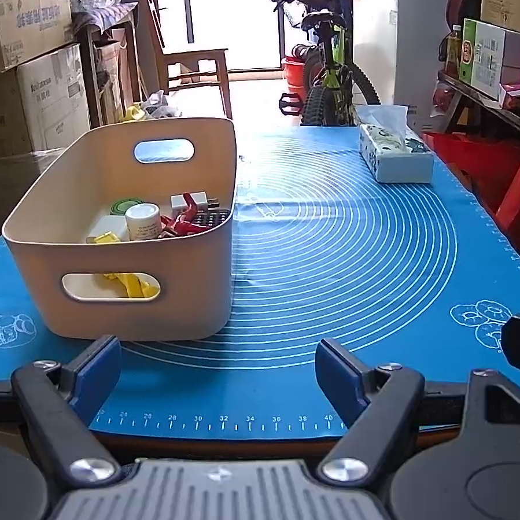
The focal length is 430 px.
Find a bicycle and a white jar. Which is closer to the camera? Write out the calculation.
Bicycle: pixel (327, 66), depth ≈ 117.2 cm
White jar: pixel (142, 221), depth ≈ 44.0 cm
Compare the depths: 44.0 < 117.2
Closer to the camera: white jar
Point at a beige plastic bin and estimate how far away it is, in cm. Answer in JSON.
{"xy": [81, 263], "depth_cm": 31.2}
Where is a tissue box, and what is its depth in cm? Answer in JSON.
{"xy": [395, 151], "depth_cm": 58.1}
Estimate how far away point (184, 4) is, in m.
2.942
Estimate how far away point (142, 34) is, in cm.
203.4
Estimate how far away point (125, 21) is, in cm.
182.9
